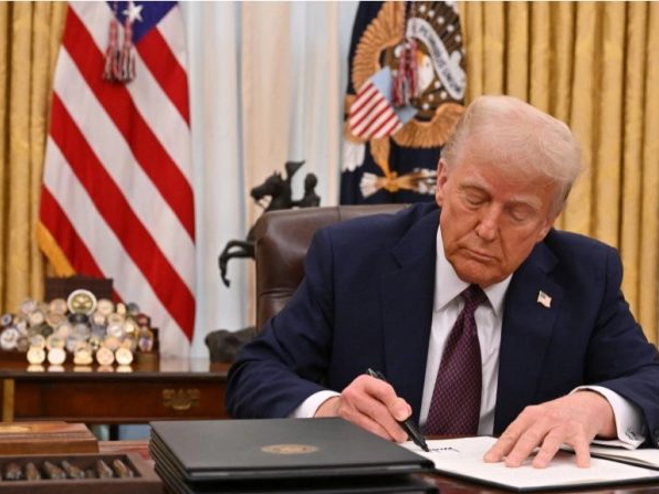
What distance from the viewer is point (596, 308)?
7.99ft

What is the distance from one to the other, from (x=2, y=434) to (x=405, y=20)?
3.42 metres

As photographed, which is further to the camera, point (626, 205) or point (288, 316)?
point (626, 205)

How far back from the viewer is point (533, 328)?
2.35m

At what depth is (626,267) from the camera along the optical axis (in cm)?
475

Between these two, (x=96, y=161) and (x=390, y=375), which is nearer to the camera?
(x=390, y=375)

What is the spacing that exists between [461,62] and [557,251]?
90.7 inches

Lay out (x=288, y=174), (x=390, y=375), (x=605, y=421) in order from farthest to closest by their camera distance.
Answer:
(x=288, y=174) → (x=390, y=375) → (x=605, y=421)

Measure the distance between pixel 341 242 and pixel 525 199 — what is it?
0.49 m

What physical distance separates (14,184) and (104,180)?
0.35 m

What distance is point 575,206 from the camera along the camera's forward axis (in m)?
4.75

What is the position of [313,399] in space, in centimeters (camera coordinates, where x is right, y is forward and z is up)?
(-3, 210, -29)

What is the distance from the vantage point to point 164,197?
15.1ft

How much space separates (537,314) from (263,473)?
1.23 m

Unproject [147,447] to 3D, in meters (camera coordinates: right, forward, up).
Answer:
(-0.31, 1.90, -0.34)

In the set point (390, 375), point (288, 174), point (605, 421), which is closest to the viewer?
point (605, 421)

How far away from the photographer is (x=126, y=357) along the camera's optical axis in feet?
13.1

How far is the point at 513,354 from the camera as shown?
2334 mm

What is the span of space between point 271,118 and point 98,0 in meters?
0.84

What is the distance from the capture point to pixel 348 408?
1.88 meters

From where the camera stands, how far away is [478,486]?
4.92 feet

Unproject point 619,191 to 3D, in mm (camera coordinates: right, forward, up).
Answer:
(1257, 4782, 239)
